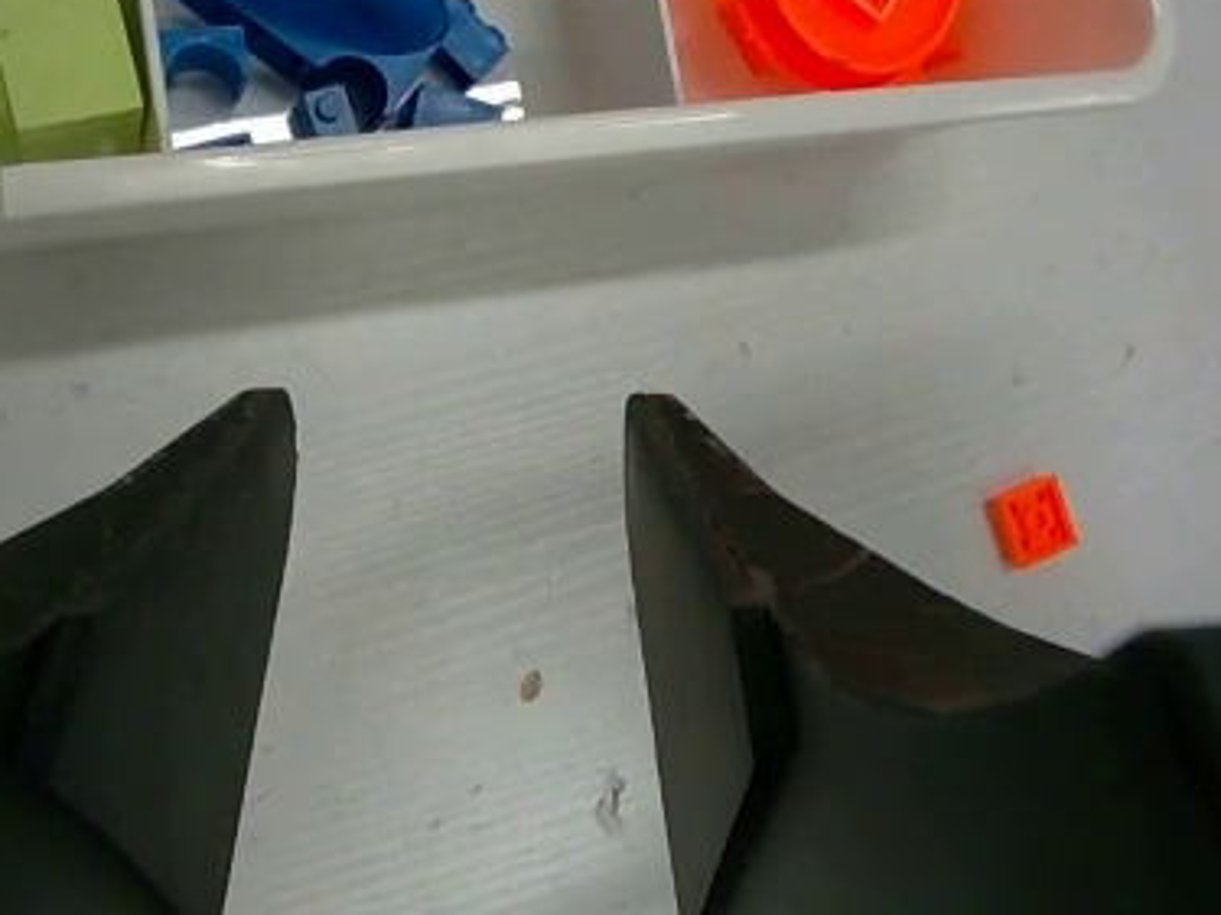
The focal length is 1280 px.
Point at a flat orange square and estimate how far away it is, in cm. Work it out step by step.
Pixel: (1037, 522)
Edges: (1016, 484), (1046, 563)
Size in pixels = sqrt((1046 - 1016)^2 + (563 - 484)^2) = 85 px
True size ≈ 1.8 cm
Depth = focal length * true size / size in pixels = 1280 * 1.8 / 85 = 27.1 cm
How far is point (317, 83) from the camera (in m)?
0.229
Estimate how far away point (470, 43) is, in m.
0.239
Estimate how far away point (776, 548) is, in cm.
9.5
